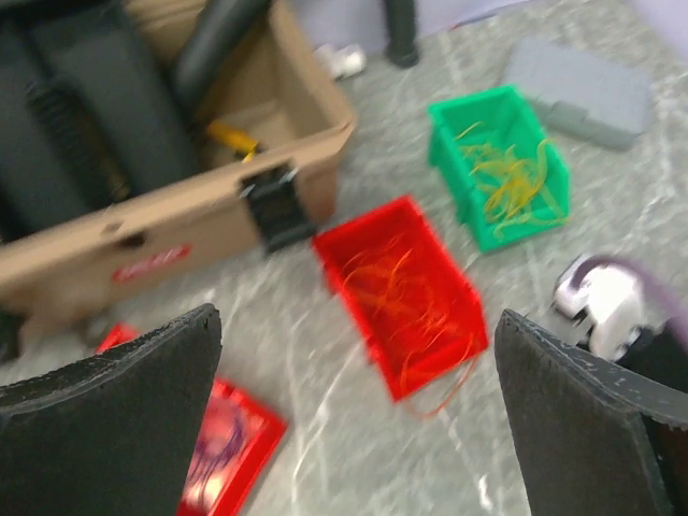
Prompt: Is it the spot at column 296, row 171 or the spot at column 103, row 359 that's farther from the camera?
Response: The spot at column 296, row 171 is the more distant one.

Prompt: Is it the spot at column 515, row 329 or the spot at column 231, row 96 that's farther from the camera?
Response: The spot at column 231, row 96 is the more distant one.

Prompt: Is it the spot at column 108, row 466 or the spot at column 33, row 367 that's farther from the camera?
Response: The spot at column 33, row 367 is the more distant one.

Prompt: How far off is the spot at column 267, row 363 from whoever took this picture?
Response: Roughly 50.6 cm.

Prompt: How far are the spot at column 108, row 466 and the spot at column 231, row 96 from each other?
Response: Straight line: 57.1 cm.

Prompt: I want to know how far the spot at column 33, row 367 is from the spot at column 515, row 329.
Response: Somewhere around 54.4 cm.

